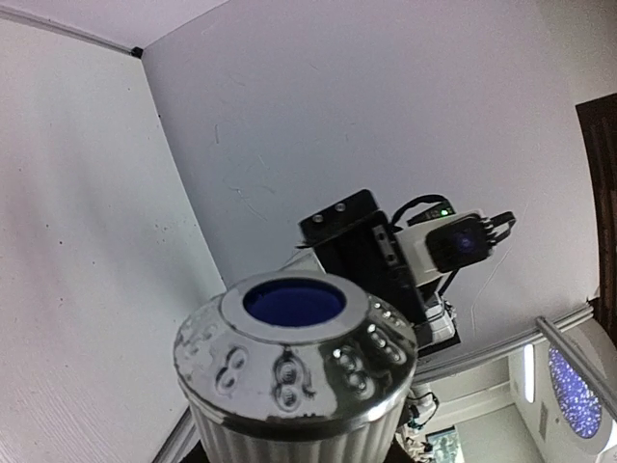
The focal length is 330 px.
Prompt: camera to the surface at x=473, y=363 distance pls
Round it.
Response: It's about 73 cm away.

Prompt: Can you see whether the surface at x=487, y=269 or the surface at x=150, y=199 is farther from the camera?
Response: The surface at x=487, y=269 lies farther out.

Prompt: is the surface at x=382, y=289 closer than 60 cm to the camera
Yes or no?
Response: Yes.

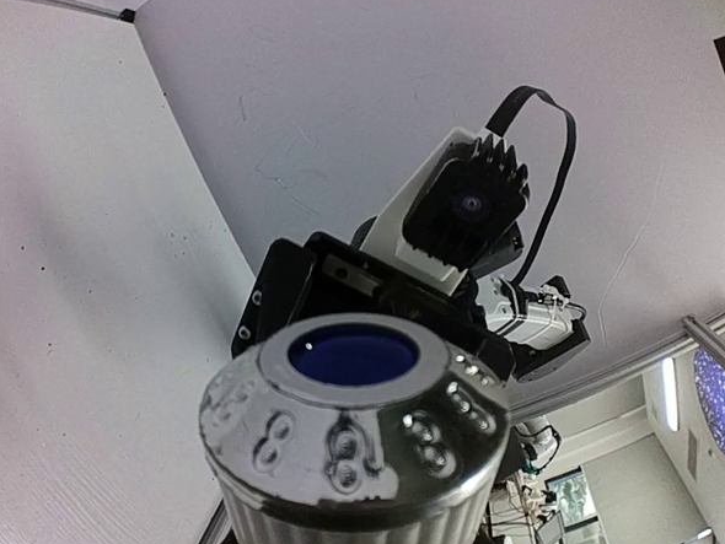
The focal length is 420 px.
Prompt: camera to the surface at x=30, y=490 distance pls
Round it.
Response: It's about 23 cm away.

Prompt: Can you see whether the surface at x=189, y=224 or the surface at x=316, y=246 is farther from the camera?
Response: The surface at x=189, y=224 lies farther out.

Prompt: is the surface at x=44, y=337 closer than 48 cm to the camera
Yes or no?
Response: Yes.

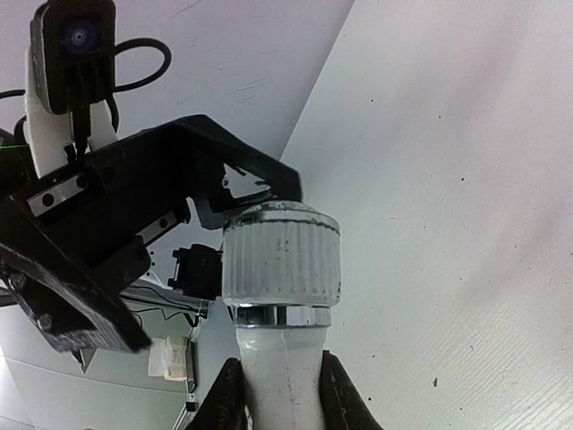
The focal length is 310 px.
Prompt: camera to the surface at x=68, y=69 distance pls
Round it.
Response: It's about 10 cm away.

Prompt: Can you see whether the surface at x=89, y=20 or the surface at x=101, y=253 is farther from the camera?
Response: The surface at x=101, y=253 lies farther out.

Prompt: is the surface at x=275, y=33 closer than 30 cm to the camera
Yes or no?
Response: No.

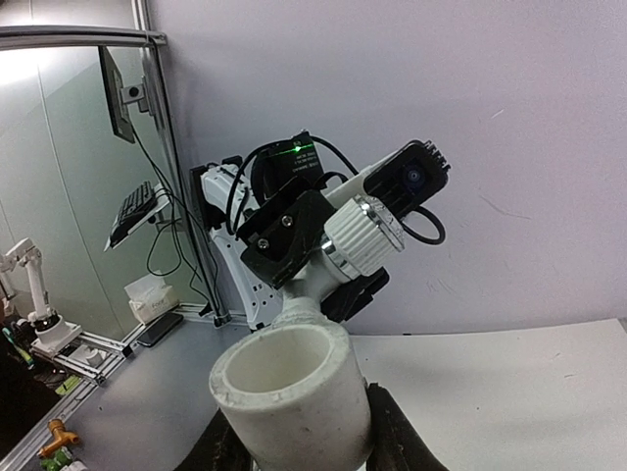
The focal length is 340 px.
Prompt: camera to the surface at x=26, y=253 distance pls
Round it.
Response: It's about 75 cm away.

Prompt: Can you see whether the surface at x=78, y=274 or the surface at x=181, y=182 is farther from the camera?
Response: The surface at x=78, y=274 lies farther out.

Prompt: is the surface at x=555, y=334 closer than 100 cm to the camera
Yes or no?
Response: Yes.

